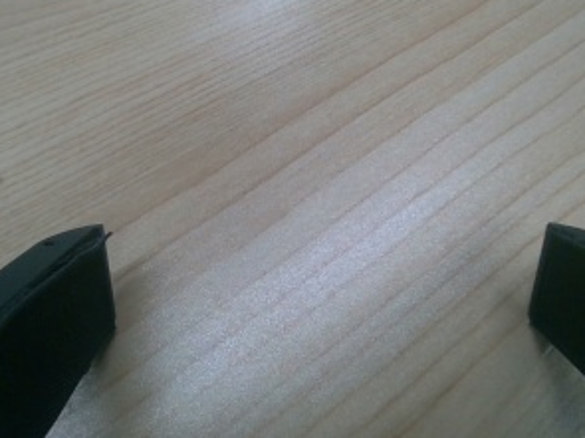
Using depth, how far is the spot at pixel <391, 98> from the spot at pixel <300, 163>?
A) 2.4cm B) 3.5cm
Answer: B) 3.5cm
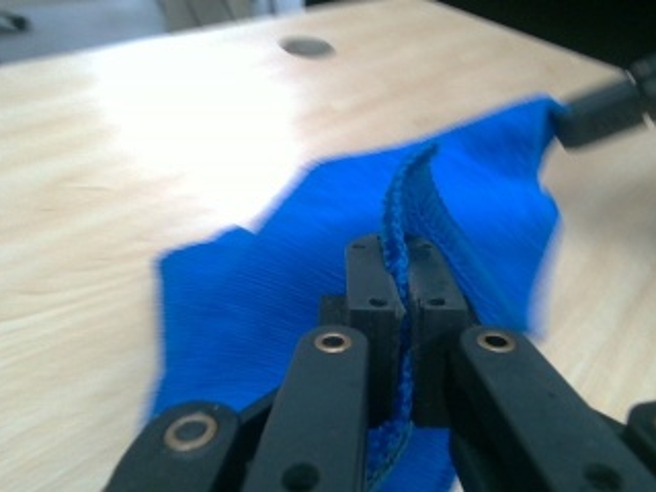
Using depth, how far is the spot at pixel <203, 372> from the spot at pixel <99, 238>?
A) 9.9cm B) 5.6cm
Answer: A) 9.9cm
